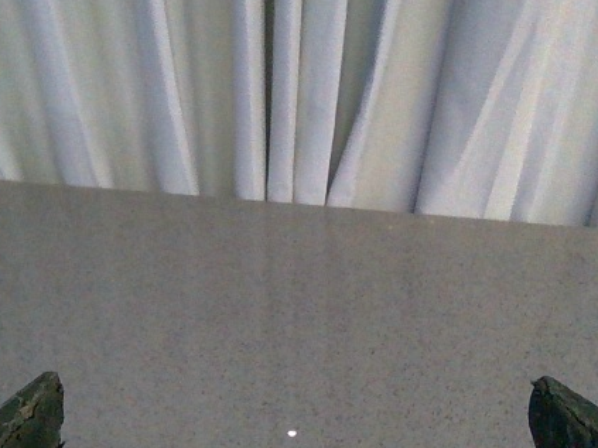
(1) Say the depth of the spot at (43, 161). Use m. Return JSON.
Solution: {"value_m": 0.739}
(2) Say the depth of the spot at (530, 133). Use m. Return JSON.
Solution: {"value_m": 0.595}
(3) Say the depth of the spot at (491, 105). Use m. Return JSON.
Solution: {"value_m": 0.566}
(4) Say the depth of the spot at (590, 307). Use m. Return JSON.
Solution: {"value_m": 0.516}
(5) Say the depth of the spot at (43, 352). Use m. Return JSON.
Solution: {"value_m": 0.442}
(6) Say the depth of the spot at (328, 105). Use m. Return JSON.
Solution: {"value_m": 0.603}
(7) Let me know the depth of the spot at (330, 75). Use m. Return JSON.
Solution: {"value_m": 0.587}
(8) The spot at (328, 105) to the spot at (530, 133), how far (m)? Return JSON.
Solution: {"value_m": 0.205}
